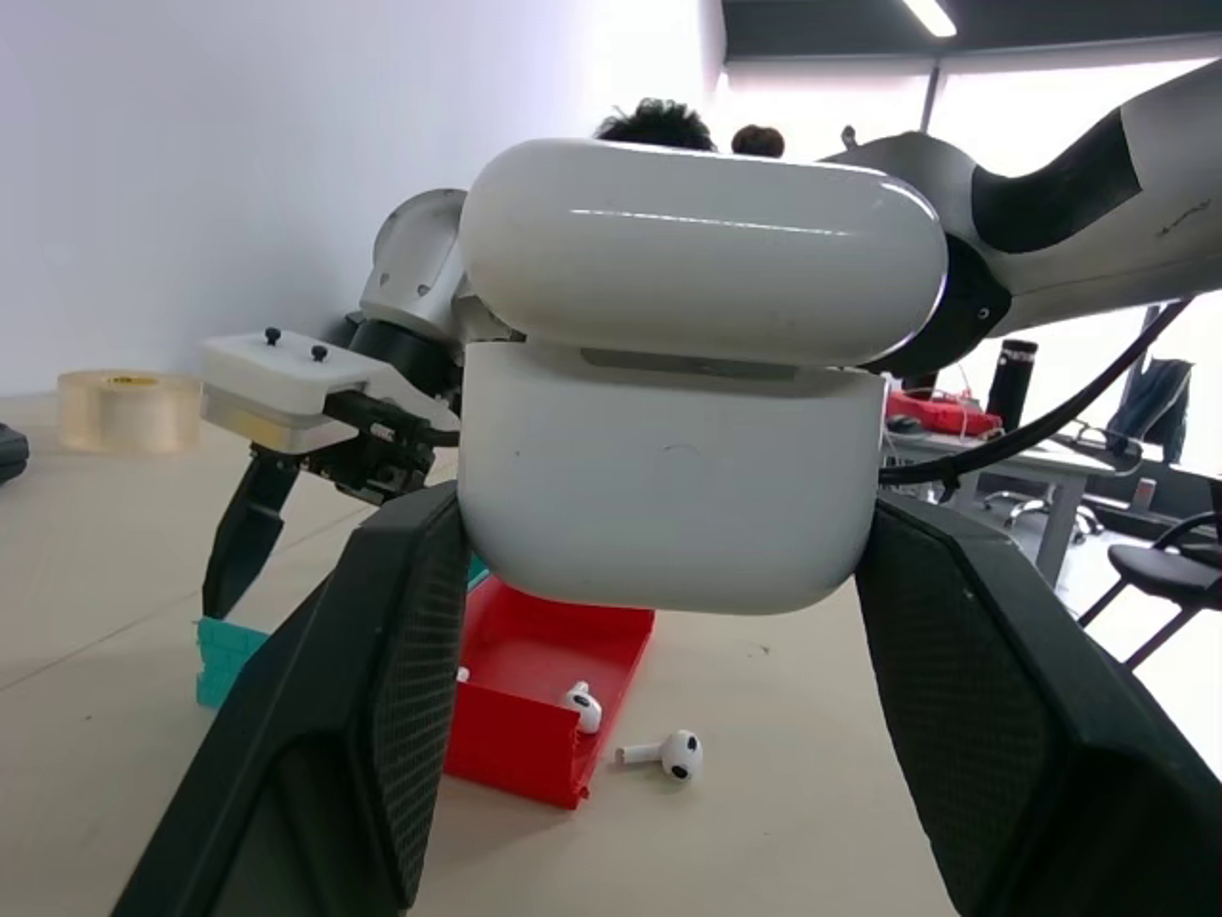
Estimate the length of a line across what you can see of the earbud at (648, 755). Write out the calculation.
Physical span ≈ 3.5 cm
Edge pixels: (617, 755), (701, 755)
Span in the image = 701 - 617 = 84 px
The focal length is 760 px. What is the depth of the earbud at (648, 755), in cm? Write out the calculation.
Depth = focal length × physical span / span in the image = 760 × 3.5 / 84 = 31.7 cm
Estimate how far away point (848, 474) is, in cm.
8.6
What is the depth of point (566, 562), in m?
0.089
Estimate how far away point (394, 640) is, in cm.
6.6
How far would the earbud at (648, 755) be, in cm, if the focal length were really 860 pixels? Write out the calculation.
Depth = focal length × physical span / span in the image = 860 × 3.5 / 84 = 35.8 cm
